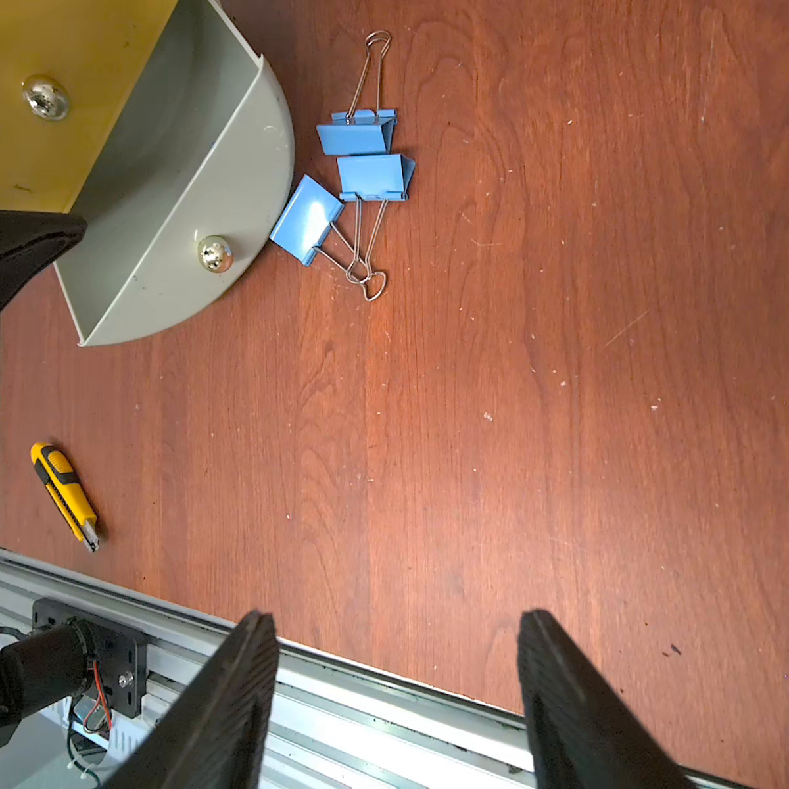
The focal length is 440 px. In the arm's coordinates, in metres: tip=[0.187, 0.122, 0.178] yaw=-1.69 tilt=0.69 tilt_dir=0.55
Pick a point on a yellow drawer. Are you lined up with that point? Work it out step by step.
Yellow drawer: at (84, 42)
Where the gripper would land, going straight down: (544, 502)
Error right in the image ~ -0.233 m
Error up in the image ~ 0.247 m
Image right, in the arm's axes = (cos(yaw), sin(yaw)) = (cos(-1.69), sin(-1.69)) = (-0.119, -0.993)
Image up, in the arm's axes = (-sin(yaw), cos(yaw)) = (0.993, -0.119)
Move = error right * image right + error up * image up = -0.233 * (-0.119, -0.993) + 0.247 * (0.993, -0.119) = (0.273, 0.202) m
New position = tip + move = (0.187, 0.122) + (0.273, 0.202) = (0.460, 0.324) m
Distance to move = sqrt(0.273**2 + 0.202**2) = 0.340 m
Lined up (within 0.02 m)? 0.340 >= 0.02, so no
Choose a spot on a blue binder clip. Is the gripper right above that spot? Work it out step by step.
Blue binder clip: at (360, 129)
Where the gripper would land, going straight down: (544, 502)
Error right in the image ~ -0.110 m
Error up in the image ~ 0.220 m
Image right, in the arm's axes = (cos(yaw), sin(yaw)) = (cos(-1.69), sin(-1.69)) = (-0.119, -0.993)
Image up, in the arm's axes = (-sin(yaw), cos(yaw)) = (0.993, -0.119)
Move = error right * image right + error up * image up = -0.110 * (-0.119, -0.993) + 0.220 * (0.993, -0.119) = (0.232, 0.083) m
New position = tip + move = (0.187, 0.122) + (0.232, 0.083) = (0.419, 0.205) m
Distance to move = sqrt(0.232**2 + 0.083**2) = 0.246 m
Lined up (within 0.02 m)? 0.246 >= 0.02, so no
